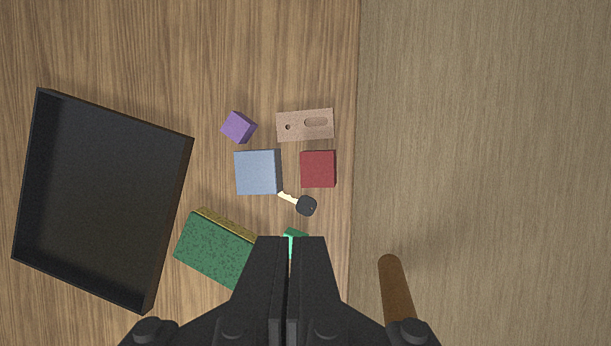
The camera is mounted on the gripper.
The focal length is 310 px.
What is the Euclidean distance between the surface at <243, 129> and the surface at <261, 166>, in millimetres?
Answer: 53
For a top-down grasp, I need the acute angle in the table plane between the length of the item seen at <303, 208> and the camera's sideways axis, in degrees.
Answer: 24
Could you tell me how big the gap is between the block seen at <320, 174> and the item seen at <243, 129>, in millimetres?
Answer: 73
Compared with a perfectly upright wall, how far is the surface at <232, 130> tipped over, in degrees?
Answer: 90
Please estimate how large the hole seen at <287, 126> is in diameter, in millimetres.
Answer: 7
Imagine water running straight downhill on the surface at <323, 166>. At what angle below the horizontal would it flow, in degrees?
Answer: 0
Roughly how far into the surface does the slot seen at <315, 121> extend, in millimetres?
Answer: 7
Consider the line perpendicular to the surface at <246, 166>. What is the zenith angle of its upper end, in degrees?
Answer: 0
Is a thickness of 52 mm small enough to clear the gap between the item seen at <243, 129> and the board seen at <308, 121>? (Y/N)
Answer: N
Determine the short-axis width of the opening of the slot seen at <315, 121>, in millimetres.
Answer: 11
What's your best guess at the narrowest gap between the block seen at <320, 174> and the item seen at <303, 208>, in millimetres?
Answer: 16
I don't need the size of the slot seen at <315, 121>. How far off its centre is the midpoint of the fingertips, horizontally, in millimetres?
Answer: 69
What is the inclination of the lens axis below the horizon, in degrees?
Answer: 78
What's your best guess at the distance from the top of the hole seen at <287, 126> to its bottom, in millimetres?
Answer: 11
